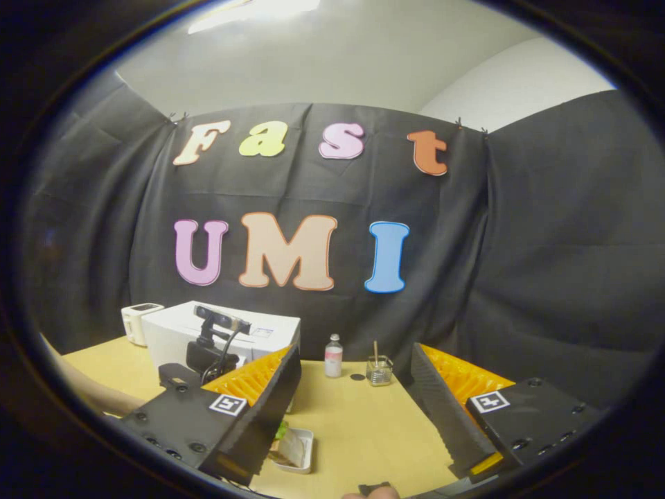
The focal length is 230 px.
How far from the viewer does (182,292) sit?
2.708ft

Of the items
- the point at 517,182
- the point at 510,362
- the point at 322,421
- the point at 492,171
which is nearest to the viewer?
the point at 322,421

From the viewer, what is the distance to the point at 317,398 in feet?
1.830

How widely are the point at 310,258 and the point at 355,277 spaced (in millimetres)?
193

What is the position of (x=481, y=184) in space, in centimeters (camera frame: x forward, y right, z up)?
(81.8, 67.3, 35.1)

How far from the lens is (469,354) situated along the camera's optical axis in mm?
743

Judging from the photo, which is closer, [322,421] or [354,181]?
[322,421]

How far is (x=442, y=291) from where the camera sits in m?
0.861

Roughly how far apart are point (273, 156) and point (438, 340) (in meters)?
1.205

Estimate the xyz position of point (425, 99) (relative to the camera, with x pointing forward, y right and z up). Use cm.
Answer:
(151.2, 82.3, 163.0)

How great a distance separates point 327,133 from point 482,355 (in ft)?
4.327

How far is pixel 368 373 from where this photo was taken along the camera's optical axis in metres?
0.695

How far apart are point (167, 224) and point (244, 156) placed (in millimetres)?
520

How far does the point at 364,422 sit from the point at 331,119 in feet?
4.492

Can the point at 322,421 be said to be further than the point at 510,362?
No

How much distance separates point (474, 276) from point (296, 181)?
90.9 cm

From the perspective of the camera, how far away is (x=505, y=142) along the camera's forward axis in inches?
27.03

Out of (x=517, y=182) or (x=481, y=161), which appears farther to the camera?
(x=481, y=161)

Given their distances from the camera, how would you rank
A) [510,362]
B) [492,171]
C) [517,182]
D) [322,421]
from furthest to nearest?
[492,171] > [517,182] > [510,362] > [322,421]

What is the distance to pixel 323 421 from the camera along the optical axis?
1.419 feet

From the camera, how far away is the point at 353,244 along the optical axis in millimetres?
861

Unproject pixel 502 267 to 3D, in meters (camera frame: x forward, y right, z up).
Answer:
(0.687, 0.664, -0.076)

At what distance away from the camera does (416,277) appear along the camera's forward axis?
854mm
